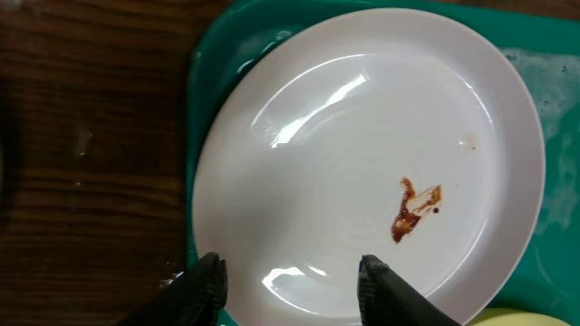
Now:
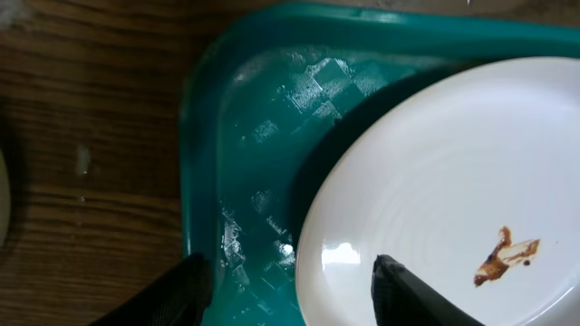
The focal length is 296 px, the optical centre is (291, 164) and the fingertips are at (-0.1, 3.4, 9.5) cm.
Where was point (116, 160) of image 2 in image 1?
[116, 139]
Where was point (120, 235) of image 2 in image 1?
[117, 221]
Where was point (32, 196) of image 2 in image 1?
[24, 180]
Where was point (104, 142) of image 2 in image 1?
[105, 121]
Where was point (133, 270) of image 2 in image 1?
[130, 259]
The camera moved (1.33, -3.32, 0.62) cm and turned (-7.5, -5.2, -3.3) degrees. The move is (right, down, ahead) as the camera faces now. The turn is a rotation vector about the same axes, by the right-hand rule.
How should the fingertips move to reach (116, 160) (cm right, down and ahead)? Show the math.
Match in image 1: (116, 139)
Lens distortion: small
Without the rotation = (116, 139) rotated by (7.5, 5.2, 3.3) degrees = (150, 92)
Disparity in y = 92 − 160 = -68 px
Pixels from centre = 92 − 164 = -72 px
Depth = (focal length × move down − pixels from centre × move ahead) / disparity = (296 × (-3.32) − (-72) × 0.62) / (-68) = (-982.72 − (-44.64)) / (-68) = -938.08 / (-68) = 13.8 cm
Right of the camera = (x − centre x) × depth / focal length = (116 − 291) × 13.8 / 296 = -8.2 cm
Down from the camera = (y − centre y) × depth / focal length = (160 − 164) × 13.8 / 296 = -0.2 cm
Offset = (right, down, depth) − fingertips = (-8.2, -0.2, 13.8) − (-0.1, 3.4, 9.5) = (-8.1, -3.6, 4.3) cm
Between the fingers? no
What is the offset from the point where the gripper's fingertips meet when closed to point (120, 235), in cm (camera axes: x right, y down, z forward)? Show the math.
Match in image 1: (117, 221)
Lens distortion: small
Without the rotation = (117, 221) rotated by (7.5, 5.2, 3.3) degrees = (152, 171)
Disparity in y = 171 − 235 = -64 px
Pixels from centre = 171 − 164 = 7 px
Depth = (focal length × move down − pixels from centre × move ahead) / disparity = (296 × (-3.32) − 7 × 0.62) / (-64) = (-982.72 − 4.34) / (-64) = -987.06 / (-64) = 15.4 cm
Right of the camera = (x − centre x) × depth / focal length = (120 − 291) × 15.4 / 296 = -8.9 cm
Down from the camera = (y − centre y) × depth / focal length = (235 − 164) × 15.4 / 296 = 3.7 cm
Offset = (right, down, depth) − fingertips = (-8.9, 3.7, 15.4) − (-0.1, 3.4, 9.5) = (-8.8, 0.3, 5.9) cm
Between the fingers? no
